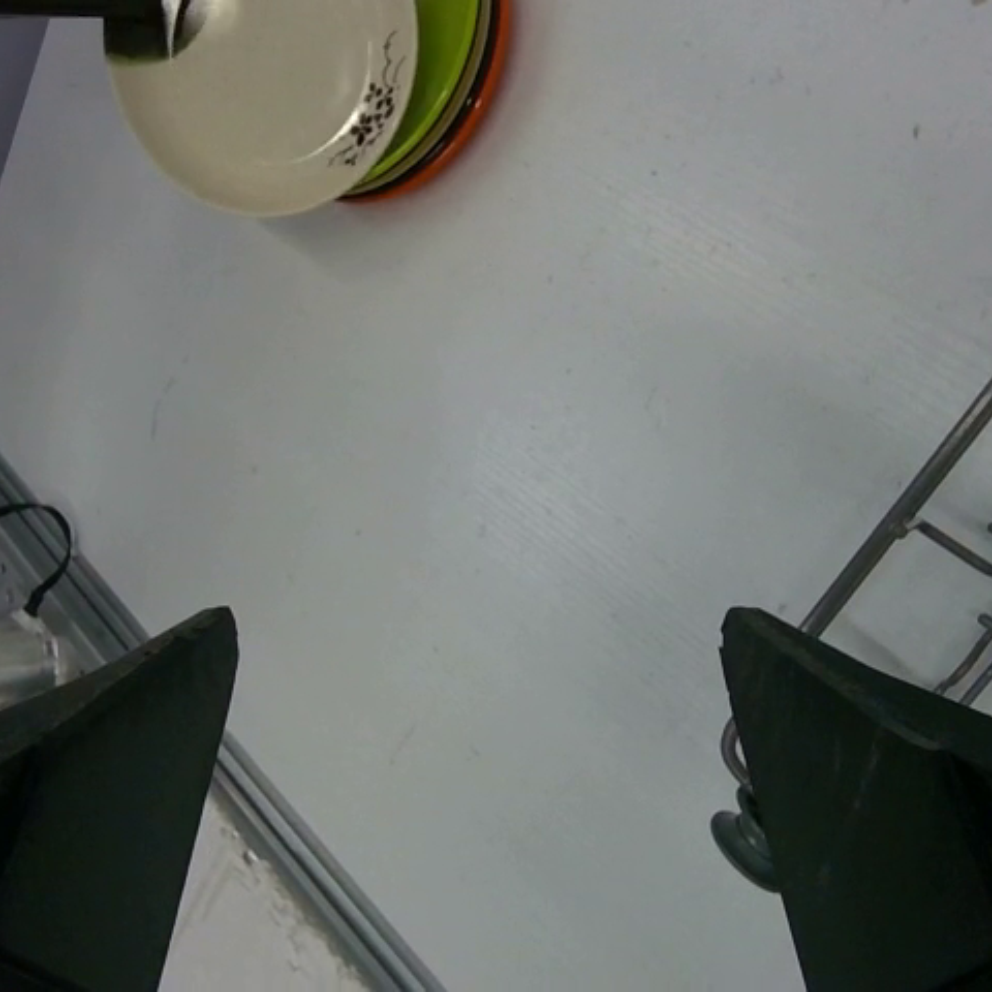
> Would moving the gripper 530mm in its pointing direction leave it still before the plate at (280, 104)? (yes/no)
no
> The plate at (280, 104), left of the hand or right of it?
left
